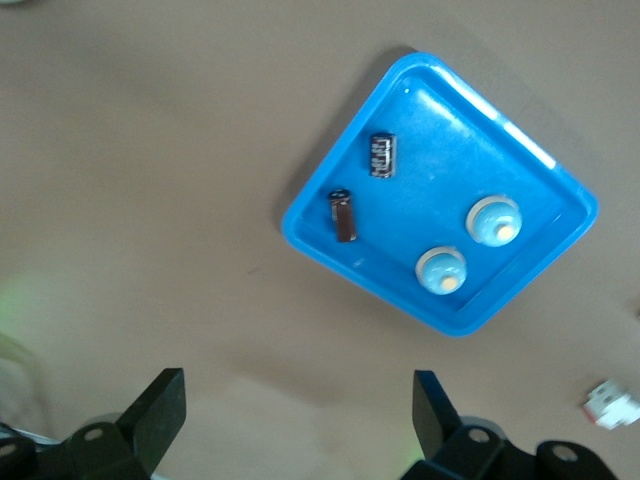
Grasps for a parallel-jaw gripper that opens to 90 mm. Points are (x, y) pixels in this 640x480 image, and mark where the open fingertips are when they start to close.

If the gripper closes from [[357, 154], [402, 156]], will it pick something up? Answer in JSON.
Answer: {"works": true}

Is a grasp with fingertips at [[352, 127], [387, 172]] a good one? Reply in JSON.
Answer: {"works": false, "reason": "blocked"}

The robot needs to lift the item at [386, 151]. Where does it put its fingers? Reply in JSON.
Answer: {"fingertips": [[358, 152], [400, 151]]}

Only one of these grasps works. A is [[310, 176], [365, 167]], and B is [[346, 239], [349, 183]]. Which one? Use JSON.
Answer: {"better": "B", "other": "misses"}

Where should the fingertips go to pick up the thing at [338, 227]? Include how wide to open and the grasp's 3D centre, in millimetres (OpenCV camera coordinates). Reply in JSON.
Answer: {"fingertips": [[324, 215], [359, 209]], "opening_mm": 45, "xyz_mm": [23, -40, 488]}

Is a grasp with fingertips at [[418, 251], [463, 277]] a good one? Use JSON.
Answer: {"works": true}

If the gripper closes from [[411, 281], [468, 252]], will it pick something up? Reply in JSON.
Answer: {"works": true}

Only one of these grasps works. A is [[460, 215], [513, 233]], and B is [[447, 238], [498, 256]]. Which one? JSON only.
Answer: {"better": "A", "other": "misses"}

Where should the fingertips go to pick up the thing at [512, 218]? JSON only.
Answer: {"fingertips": [[472, 245], [513, 194]]}

